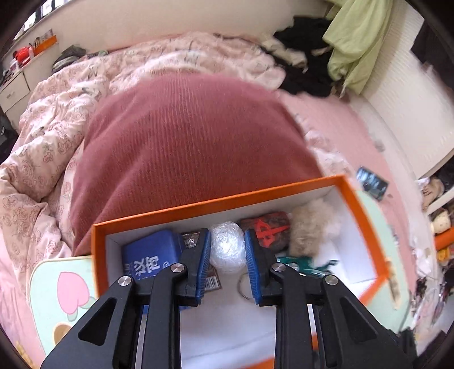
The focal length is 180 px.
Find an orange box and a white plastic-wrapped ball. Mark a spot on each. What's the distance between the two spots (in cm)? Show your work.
Orange box: pixel (369, 227), depth ≈ 13.2 cm
White plastic-wrapped ball: pixel (227, 247), depth ≈ 11.5 cm
Offset in the image plane ≈ 14.6 cm
Depth offset = 13.2 - 11.5 = 1.7 cm
Distance = sqrt(offset in the image plane^2 + depth offset^2) = sqrt(14.6^2 + 1.7^2) = 14.7 cm
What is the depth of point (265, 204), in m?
0.148
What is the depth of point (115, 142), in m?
0.137
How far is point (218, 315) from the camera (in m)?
0.131
